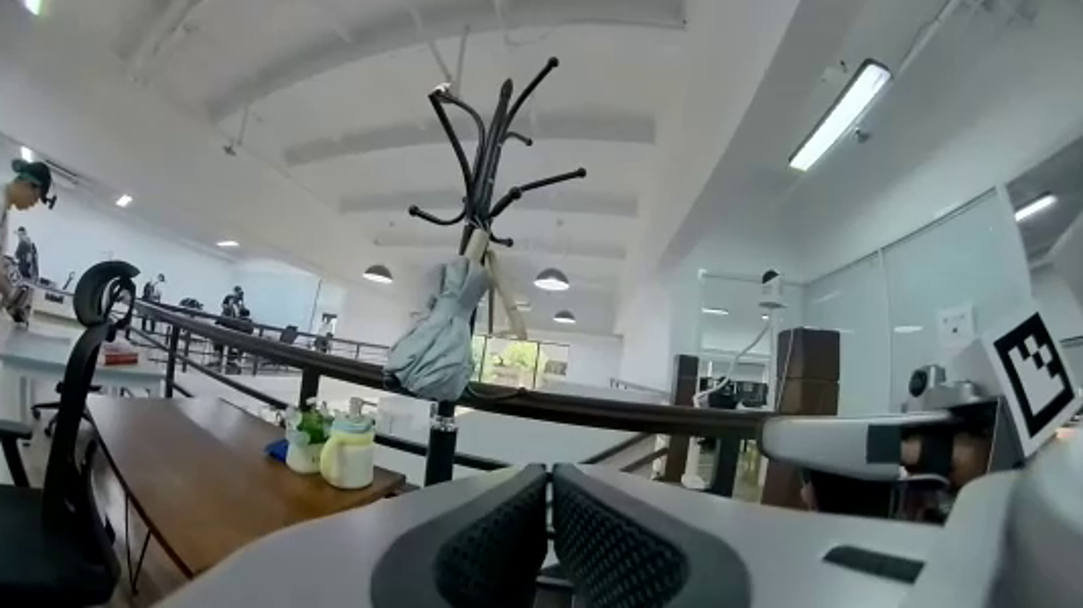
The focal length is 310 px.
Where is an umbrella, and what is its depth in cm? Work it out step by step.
Pixel: (441, 333)
Edge pixels: (413, 395), (480, 263)
Apparent size = √((480 − 413)² + (395 − 263)²) = 148 px
Real size ≈ 21.6 cm
Distance from the camera = focal length × real size / apparent size = 310 × 21.6 / 148 = 45.2 cm
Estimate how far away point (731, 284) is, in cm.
334.2
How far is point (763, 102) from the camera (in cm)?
89.8
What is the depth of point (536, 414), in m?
0.852
